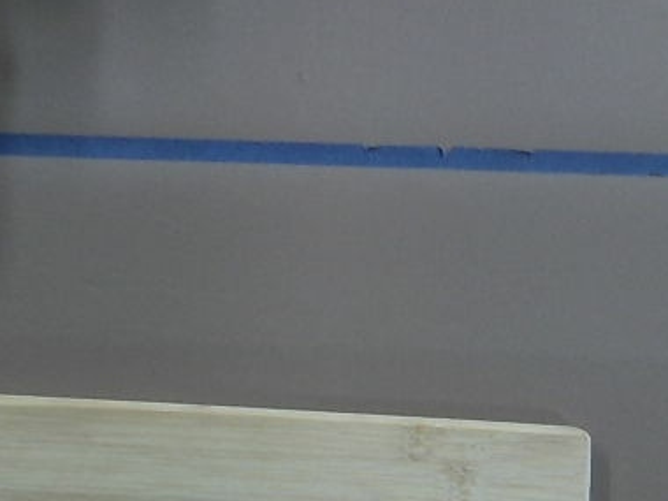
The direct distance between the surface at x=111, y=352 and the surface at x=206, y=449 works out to 59 millimeters.
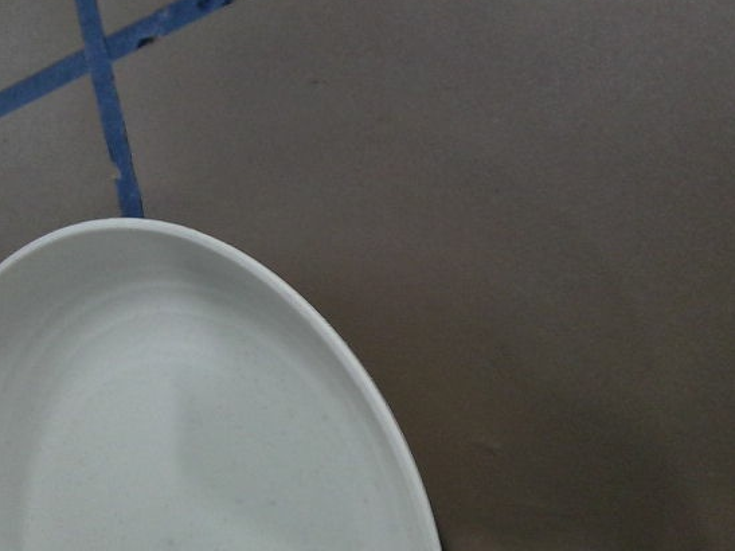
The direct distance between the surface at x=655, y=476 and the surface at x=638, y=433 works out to 12 millimeters.
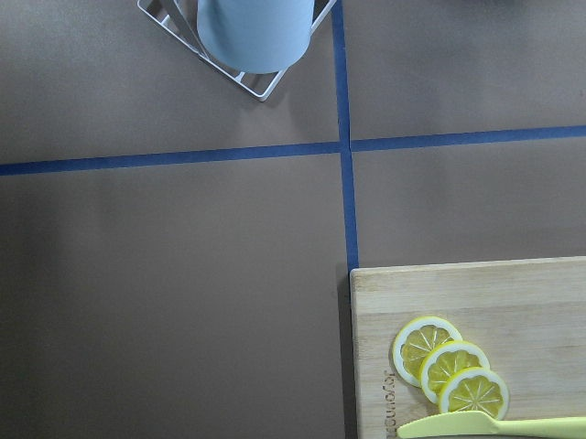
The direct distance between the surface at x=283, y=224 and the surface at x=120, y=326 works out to 168 millimeters.
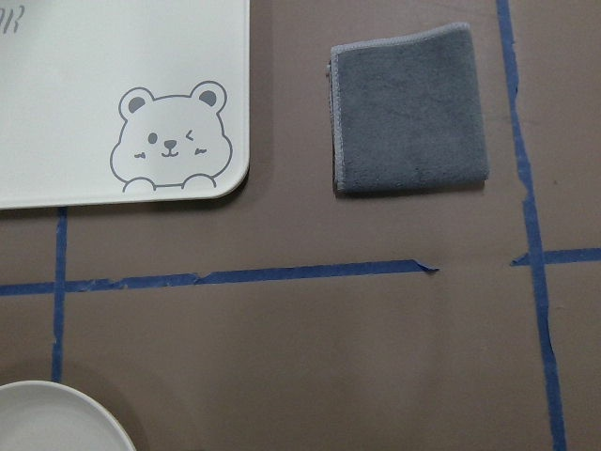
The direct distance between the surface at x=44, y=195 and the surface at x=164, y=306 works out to 155 millimeters.
